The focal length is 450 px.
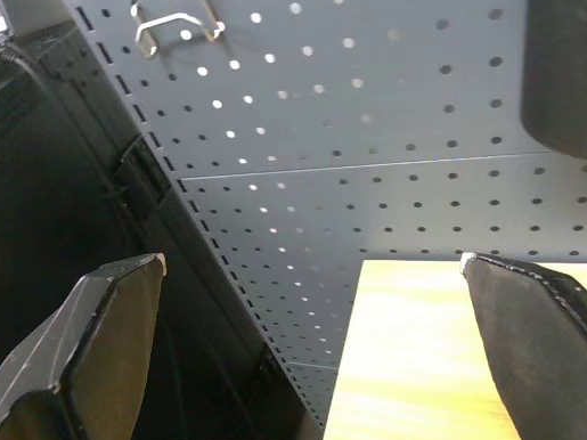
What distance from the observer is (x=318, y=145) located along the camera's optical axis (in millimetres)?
343

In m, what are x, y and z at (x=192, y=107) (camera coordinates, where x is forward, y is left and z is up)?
(0.357, 0.081, 0.089)

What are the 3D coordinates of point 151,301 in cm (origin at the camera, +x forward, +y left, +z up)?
(9.5, 3.0, -1.8)

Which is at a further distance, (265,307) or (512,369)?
(265,307)

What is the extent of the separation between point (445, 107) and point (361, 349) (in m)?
0.181

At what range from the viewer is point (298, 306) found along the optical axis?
52.4 cm

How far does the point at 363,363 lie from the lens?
1.074 feet

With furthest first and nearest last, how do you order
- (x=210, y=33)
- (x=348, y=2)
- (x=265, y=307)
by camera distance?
(x=265, y=307) → (x=210, y=33) → (x=348, y=2)

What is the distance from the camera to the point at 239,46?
0.982ft

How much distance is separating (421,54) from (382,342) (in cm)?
20.0

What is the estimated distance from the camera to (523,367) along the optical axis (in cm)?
8.2

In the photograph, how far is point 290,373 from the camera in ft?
2.279

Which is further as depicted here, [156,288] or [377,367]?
[377,367]

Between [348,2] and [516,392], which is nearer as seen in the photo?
[516,392]

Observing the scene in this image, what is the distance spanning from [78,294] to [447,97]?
0.858ft

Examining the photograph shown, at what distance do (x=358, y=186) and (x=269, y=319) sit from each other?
278 mm

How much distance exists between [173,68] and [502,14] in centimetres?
22.0

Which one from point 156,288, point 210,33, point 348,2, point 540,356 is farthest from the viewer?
point 210,33

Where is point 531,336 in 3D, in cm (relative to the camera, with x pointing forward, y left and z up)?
(8.0, -4.2, -2.1)

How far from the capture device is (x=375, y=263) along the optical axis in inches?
15.32

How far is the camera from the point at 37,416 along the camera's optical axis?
59mm

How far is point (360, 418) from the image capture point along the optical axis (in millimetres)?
298

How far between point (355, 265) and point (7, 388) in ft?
1.273
